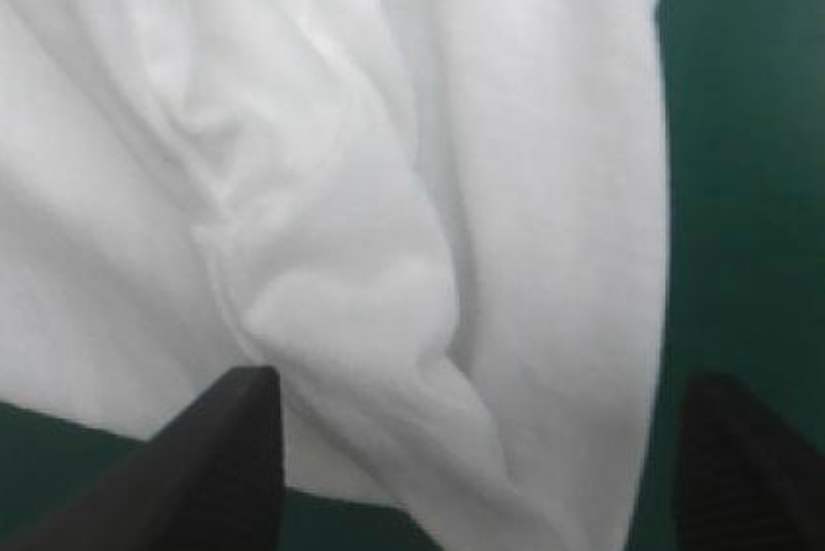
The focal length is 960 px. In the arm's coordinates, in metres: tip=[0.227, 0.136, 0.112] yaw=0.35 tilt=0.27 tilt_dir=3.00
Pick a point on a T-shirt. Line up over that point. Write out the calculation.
T-shirt: pixel (333, 152)
Going straight down, the gripper lands at: (504, 384)
Gap right in the image ~ -0.023 m
Gap up in the image ~ 0.034 m
Image right, in the arm's axes = (cos(yaw), sin(yaw)) = (cos(0.35), sin(0.35)) = (0.939, 0.343)
Image up, in the arm's axes = (-sin(yaw), cos(yaw)) = (-0.343, 0.939)
Move = gap right * image right + gap up * image up = -0.023 * (0.939, 0.343) + 0.034 * (-0.343, 0.939) = (-0.033, 0.024) m
Goal = tip + move = (0.227, 0.136) + (-0.033, 0.024) = (0.194, 0.160) m
Distance to move = sqrt((-0.033)**2 + 0.024**2) = 0.041 m
Already lined up (within 0.02 m)? 0.041 >= 0.02, so no
